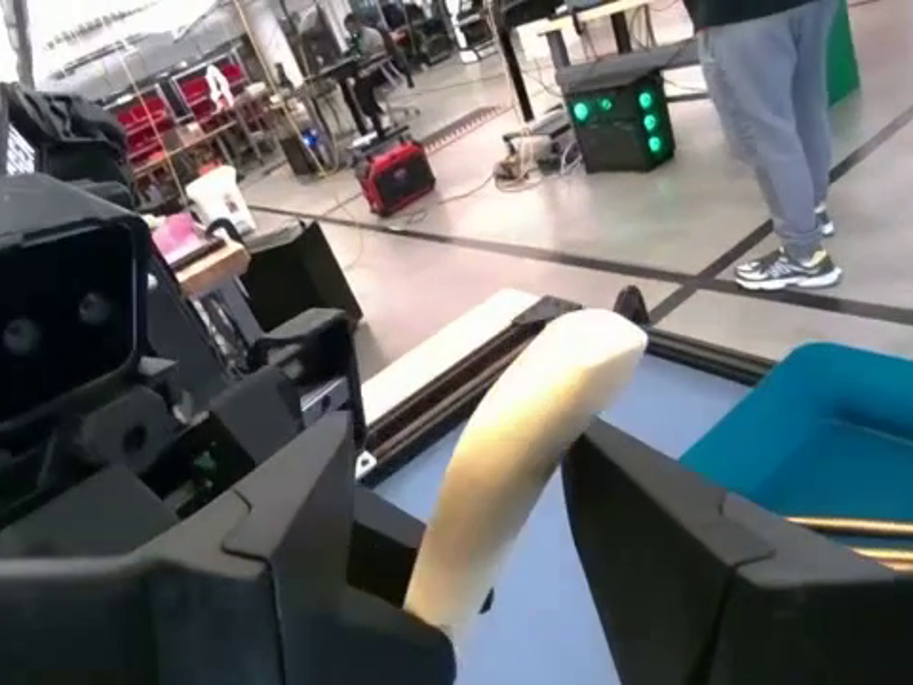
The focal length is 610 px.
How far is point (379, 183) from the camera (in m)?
4.544
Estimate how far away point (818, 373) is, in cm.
44.0
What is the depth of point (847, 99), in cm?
305.9
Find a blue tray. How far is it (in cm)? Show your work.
Position in the image: (870, 436)
Edge pixels: (846, 517), (858, 350)
Size in pixels = √((858 − 846)² + (517 − 350)²) = 167 px
True size ≈ 11.3 cm
Depth = focal length × true size / size in pixels = 610 × 11.3 / 167 = 41.3 cm
